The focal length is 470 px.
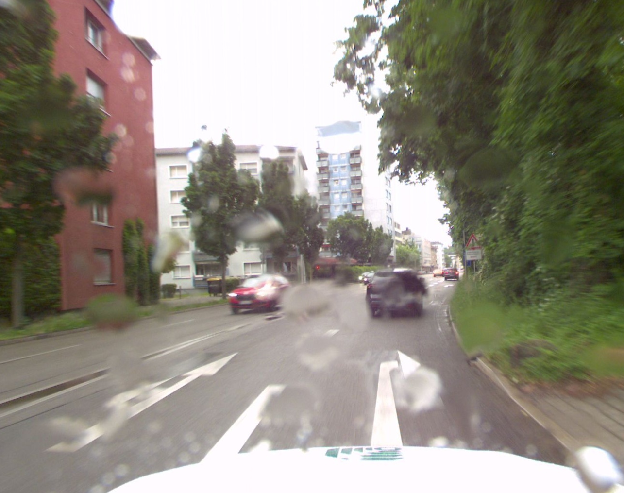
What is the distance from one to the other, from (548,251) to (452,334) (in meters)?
3.50

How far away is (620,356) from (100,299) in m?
22.0

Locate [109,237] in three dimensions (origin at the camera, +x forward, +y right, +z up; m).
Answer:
(23.93, -9.67, 0.37)

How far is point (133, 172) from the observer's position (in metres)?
27.3

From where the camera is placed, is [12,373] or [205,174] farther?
[205,174]

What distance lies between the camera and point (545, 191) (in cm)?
830

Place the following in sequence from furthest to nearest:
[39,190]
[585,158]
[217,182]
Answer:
[217,182], [39,190], [585,158]

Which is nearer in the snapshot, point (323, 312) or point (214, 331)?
point (214, 331)

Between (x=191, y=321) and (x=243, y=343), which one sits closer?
(x=243, y=343)

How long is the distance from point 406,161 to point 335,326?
4.76 metres

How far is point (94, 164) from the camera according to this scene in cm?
1704

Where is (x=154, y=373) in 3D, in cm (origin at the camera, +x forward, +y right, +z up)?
(758, -243, -198)

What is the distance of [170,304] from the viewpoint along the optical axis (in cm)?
2684

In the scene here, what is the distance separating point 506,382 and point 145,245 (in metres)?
25.2

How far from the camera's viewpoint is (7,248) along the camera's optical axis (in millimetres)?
17307

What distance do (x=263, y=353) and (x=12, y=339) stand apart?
9291 millimetres

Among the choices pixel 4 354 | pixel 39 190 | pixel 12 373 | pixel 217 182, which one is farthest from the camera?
pixel 217 182

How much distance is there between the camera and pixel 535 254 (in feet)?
29.9

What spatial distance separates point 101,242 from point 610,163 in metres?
21.8

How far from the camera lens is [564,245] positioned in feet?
23.3

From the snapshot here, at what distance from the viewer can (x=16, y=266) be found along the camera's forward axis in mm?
15384

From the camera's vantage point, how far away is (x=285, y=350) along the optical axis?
9.03 metres

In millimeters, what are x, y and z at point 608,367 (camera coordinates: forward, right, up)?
(5239, 3551, -1425)
